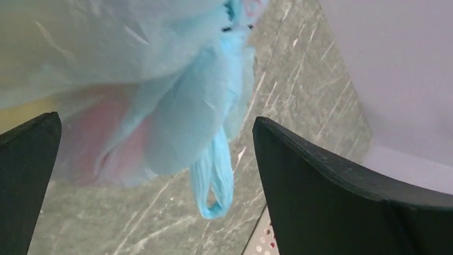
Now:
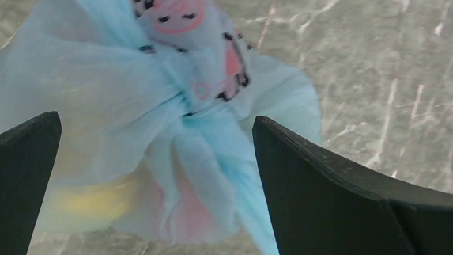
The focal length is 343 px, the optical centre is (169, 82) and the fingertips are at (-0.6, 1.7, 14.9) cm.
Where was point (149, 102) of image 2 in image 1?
out of view
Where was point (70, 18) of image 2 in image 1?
out of view
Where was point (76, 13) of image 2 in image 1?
out of view
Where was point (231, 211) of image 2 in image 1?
[198, 155]
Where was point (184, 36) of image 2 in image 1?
out of view
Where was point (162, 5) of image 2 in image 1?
out of view
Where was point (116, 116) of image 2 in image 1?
[186, 5]
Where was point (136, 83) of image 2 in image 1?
out of view
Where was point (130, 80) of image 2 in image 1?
out of view
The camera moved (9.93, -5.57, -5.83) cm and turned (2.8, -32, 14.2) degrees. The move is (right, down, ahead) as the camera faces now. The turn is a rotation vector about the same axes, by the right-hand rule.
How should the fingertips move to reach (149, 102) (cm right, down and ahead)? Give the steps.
Same point in image 1: out of view, so can't triangulate
Depth ≈ 18.3 cm
Right of the camera = (x - centre x) · depth / focal length = (149 - 169) · 18.3 / 343 = -1.1 cm
Down from the camera = (y - centre y) · depth / focal length = (102 - 82) · 18.3 / 343 = 1.1 cm
From the fingertips = (right, down, depth) - fingertips = (-1.1, 1.1, 18.3) - (-0.6, 1.7, 14.9) = (-0.5, -0.6, 3.4) cm
Would closing now pinch that exact spot? no
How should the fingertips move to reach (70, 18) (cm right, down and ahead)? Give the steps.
Same point in image 1: out of view, so can't triangulate
Depth ≈ 19.8 cm
Right of the camera = (x - centre x) · depth / focal length = (70 - 169) · 19.8 / 343 = -5.7 cm
Down from the camera = (y - centre y) · depth / focal length = (18 - 82) · 19.8 / 343 = -3.7 cm
From the fingertips = (right, down, depth) - fingertips = (-5.7, -3.7, 19.8) - (-0.6, 1.7, 14.9) = (-5.1, -5.4, 4.9) cm
Would closing now pinch that exact spot? no
